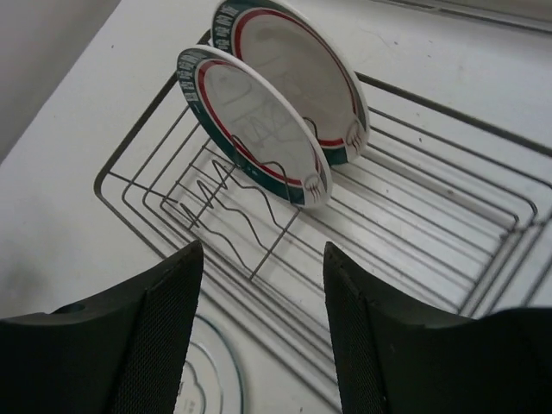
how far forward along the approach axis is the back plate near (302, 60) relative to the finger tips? 9.1 inches.
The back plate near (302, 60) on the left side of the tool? No.
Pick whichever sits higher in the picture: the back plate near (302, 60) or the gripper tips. The back plate near (302, 60).
